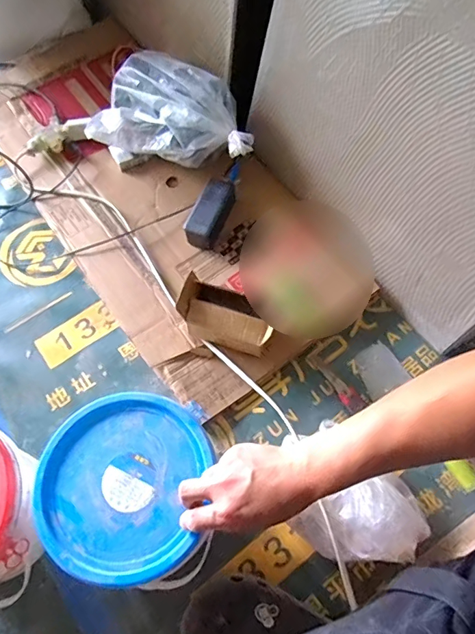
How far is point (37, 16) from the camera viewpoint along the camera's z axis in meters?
1.12

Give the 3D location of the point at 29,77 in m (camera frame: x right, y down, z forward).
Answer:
(-0.483, -0.558, 1.049)

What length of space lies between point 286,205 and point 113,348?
417 millimetres

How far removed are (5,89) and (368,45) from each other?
0.83 m

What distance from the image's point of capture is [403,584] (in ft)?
1.34

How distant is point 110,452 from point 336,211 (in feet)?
1.84

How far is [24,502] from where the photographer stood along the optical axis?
1.754 feet

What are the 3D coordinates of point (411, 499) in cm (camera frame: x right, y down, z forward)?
(23.8, 25.0, 61.8)

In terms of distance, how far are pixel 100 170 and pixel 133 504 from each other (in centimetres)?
68.7

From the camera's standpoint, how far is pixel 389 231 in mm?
760

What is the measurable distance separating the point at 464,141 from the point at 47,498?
0.69 m

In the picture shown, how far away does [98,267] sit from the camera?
32.96 inches

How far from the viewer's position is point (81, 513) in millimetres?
509

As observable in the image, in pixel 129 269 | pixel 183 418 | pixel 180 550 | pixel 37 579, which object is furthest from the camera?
pixel 129 269

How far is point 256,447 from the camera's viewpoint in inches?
18.44

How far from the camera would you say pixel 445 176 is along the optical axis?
0.65 m

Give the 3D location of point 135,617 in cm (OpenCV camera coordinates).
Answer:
(-14.6, 43.0, 64.6)

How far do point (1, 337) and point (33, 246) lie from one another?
7.64 inches

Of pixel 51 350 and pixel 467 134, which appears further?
pixel 51 350

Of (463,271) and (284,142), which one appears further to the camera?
(284,142)

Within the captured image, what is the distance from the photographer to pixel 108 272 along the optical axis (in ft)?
2.73

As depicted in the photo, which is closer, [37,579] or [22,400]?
[37,579]

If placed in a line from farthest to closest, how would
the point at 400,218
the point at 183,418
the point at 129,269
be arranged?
the point at 129,269, the point at 400,218, the point at 183,418
